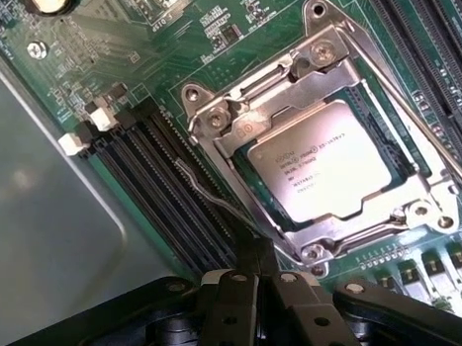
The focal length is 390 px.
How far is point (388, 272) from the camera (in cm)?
16.3
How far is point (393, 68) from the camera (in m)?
0.13
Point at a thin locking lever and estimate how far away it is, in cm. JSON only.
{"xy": [202, 192], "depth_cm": 16.8}
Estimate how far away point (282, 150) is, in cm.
14.6
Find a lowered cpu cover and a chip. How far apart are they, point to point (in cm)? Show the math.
Lowered cpu cover: pixel (337, 68), depth ≈ 13.0 cm
Chip: pixel (325, 160), depth ≈ 14.3 cm
Gap across the image ≈ 3.1 cm
Depth gap = 14.3 - 13.0 = 1.3 cm
Total distance = √(gap across the image² + depth gap²) = √(3.1² + 1.3²) = 3.4 cm
